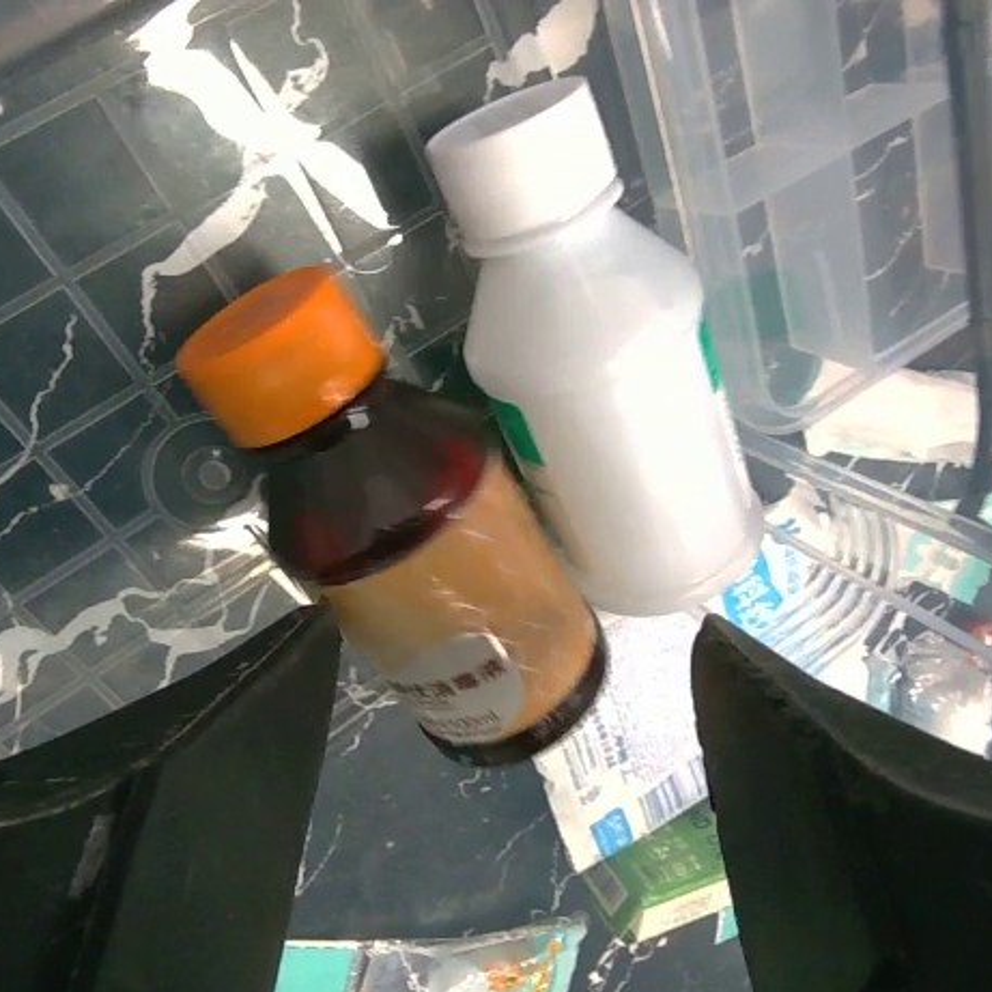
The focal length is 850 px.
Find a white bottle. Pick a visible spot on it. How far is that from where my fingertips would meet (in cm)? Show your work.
Where the fingertips would meet: pixel (509, 629), depth ≈ 14.9 cm
White bottle: pixel (586, 349), depth ≈ 14.3 cm
Ahead = object depth - fingertip depth = 14.3 - 14.9 = -0.6 cm
Right of the fingertips ≈ 1.3 cm
Down from the fingertips ≈ -4.8 cm
Straight-line distance = sqrt(ahead^2 + right^2 + down^2) = sqrt((-0.6)^2 + 1.3^2 + (-4.8)^2) = 5.0 cm
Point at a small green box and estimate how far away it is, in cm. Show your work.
Pixel: (668, 881)
Edges: (644, 837), (688, 921)
Span in the image = sqrt((688 - 644)^2 + (921 - 837)^2) = 95 px
Physical span ≈ 2.6 cm
Depth = focal length * physical span / span in the image = 850 * 2.6 / 95 = 23.3 cm
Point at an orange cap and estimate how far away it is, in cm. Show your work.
Pixel: (289, 353)
Edges: (207, 407), (354, 309)
Span in the image = sqrt((354 - 207)^2 + (407 - 309)^2) = 177 px
Physical span ≈ 2.7 cm
Depth = focal length * physical span / span in the image = 850 * 2.7 / 177 = 13.0 cm
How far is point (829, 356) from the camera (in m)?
0.22
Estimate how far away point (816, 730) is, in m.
0.09
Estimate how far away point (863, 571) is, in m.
0.26
